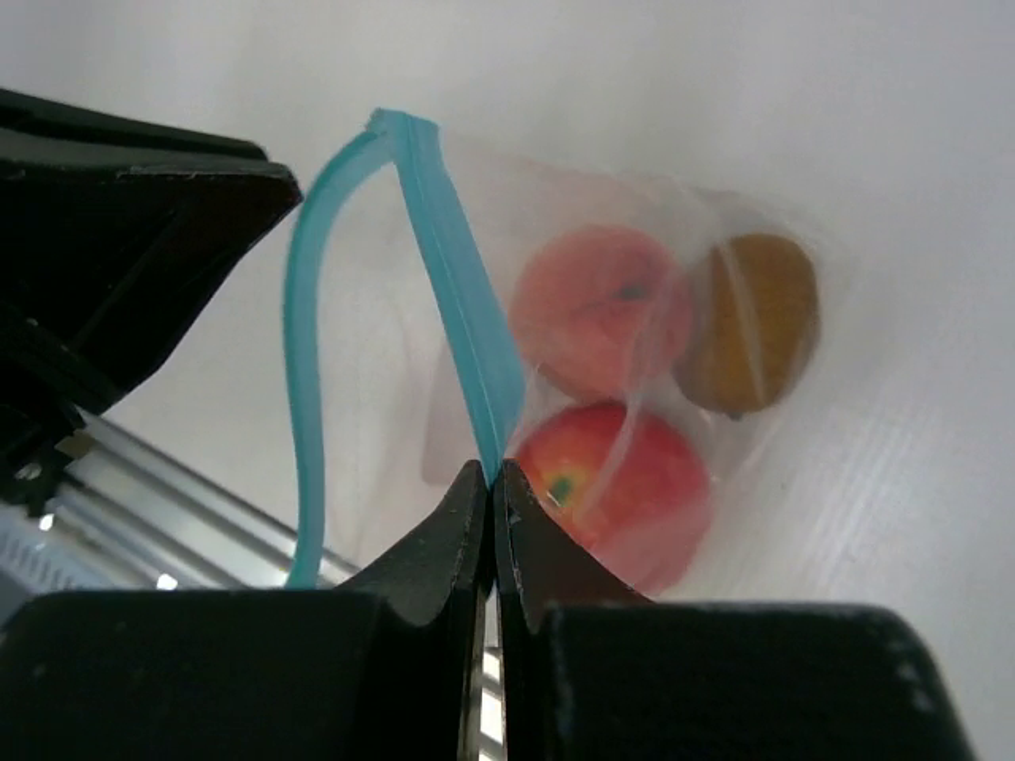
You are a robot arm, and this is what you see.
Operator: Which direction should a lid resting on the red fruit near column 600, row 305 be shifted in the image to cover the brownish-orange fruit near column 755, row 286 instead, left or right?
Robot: Right.
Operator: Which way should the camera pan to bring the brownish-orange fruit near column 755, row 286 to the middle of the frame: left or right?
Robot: Right.
